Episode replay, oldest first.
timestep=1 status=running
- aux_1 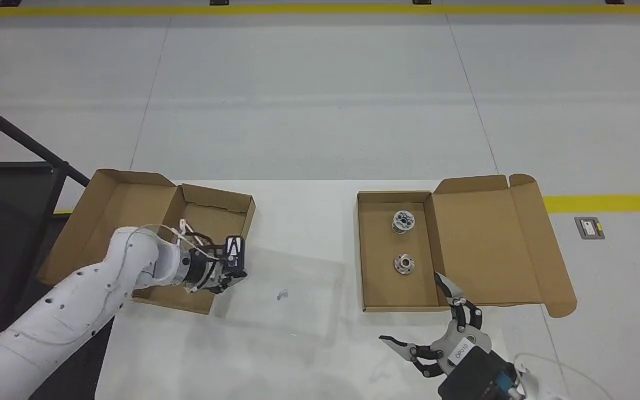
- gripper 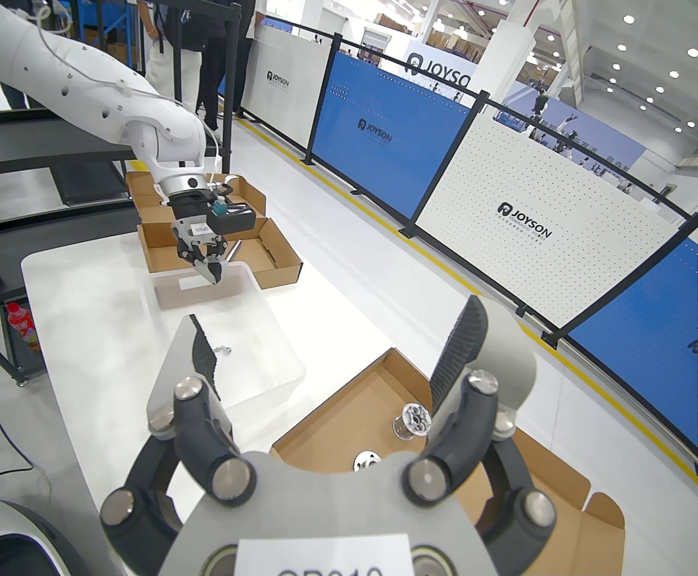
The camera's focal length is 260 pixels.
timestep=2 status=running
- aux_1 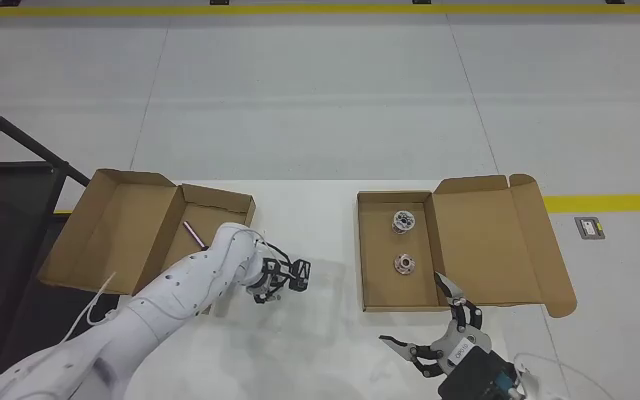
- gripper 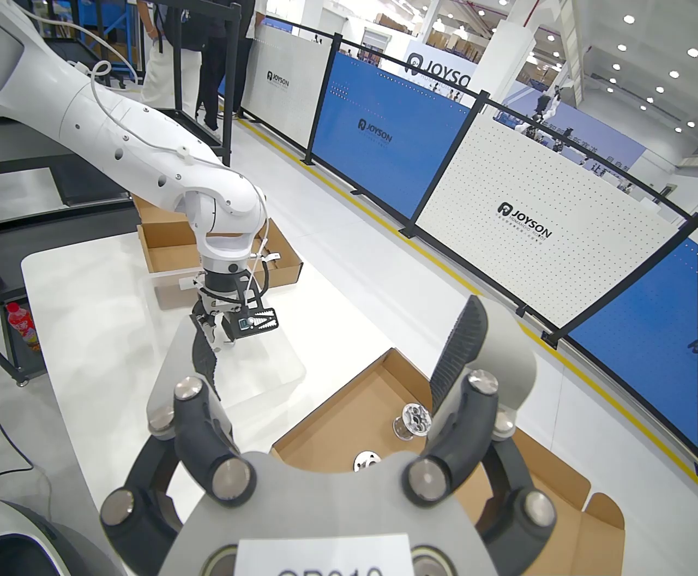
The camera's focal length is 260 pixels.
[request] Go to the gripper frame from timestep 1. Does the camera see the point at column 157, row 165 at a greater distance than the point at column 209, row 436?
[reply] yes
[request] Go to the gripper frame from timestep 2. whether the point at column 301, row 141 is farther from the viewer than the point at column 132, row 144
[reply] yes
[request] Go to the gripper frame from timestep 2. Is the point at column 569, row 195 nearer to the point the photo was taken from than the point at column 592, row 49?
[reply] yes
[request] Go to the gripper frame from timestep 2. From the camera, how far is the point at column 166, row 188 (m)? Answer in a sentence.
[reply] It's 0.32 m away.
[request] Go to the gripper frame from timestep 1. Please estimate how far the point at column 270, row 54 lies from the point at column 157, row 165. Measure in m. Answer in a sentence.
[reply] I get 3.10 m.
